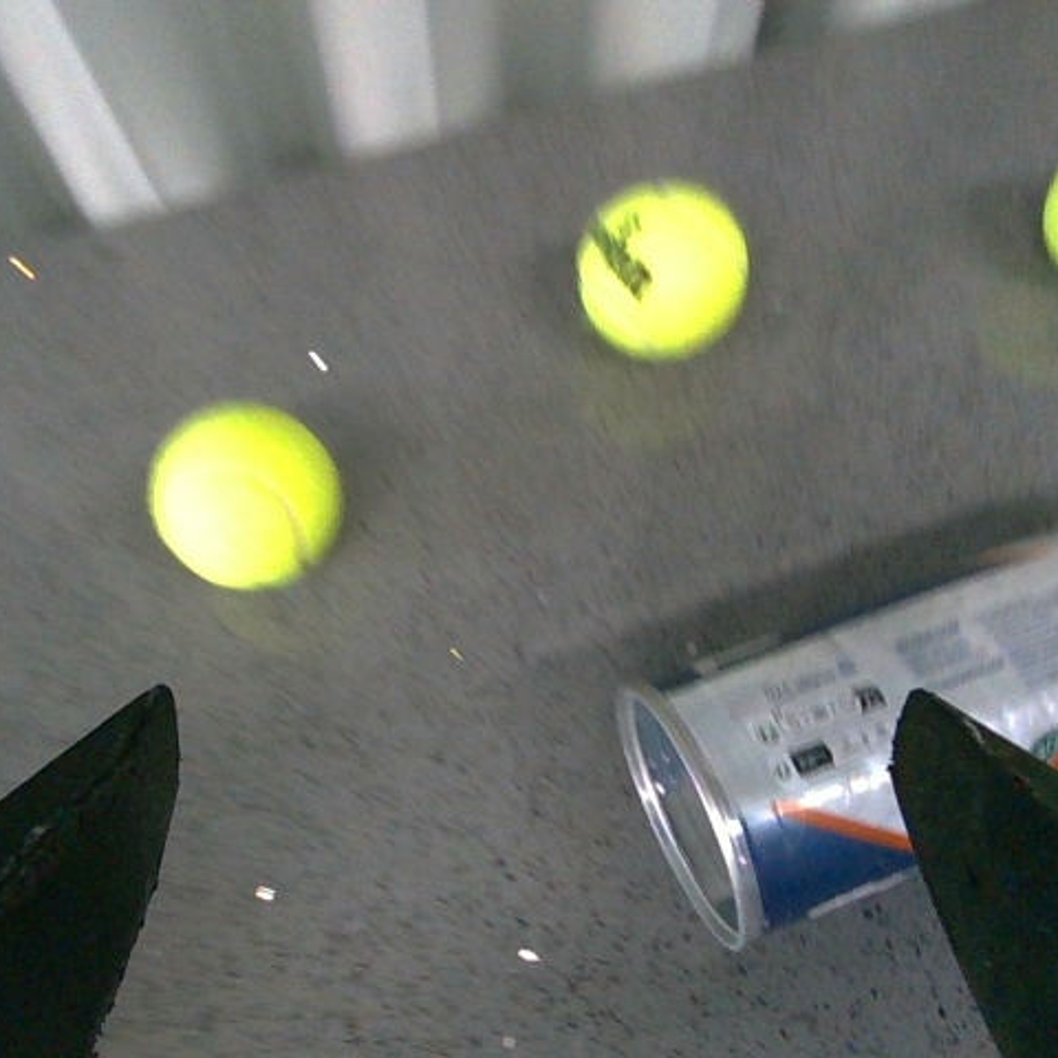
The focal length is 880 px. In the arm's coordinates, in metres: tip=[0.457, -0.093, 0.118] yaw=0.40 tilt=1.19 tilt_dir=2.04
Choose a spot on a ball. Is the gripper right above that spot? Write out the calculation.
Ball: at (243, 483)
Going straight down, the gripper lands at: (566, 1031)
Gap right in the picture ≈ -0.100 m
Gap up in the picture ≈ 0.159 m
Picture right, in the arm's axes = (cos(yaw), sin(yaw)) = (cos(0.40), sin(0.40)) = (0.921, 0.389)
Picture up, in the arm's axes = (-sin(yaw), cos(yaw)) = (-0.389, 0.921)
Move = gap right * picture right + gap up * picture up = -0.100 * (0.921, 0.389) + 0.159 * (-0.389, 0.921) = (-0.154, 0.108) m
Goal = tip + move = (0.457, -0.093) + (-0.154, 0.108) = (0.303, 0.015) m
Length of the move = sqrt((-0.154)^2 + 0.108^2) = 0.188 m
Lined up (within 0.02 m)? 0.188 >= 0.02, so no
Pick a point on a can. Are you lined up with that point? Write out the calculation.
Can: at (759, 761)
Going straight down, the gripper lands at: (566, 1031)
Gap right in the picture ≈ 0.054 m
Gap up in the picture ≈ 0.049 m
Picture right, in the arm's axes = (cos(yaw), sin(yaw)) = (cos(0.40), sin(0.40)) = (0.921, 0.389)
Picture up, in the arm's axes = (-sin(yaw), cos(yaw)) = (-0.389, 0.921)
Move = gap right * picture right + gap up * picture up = 0.054 * (0.921, 0.389) + 0.049 * (-0.389, 0.921) = (0.031, 0.066) m
Goal = tip + move = (0.457, -0.093) + (0.031, 0.066) = (0.488, -0.027) m
Length of the move = sqrt(0.031^2 + 0.066^2) = 0.073 m
Lined up (within 0.02 m)? 0.073 >= 0.02, so no
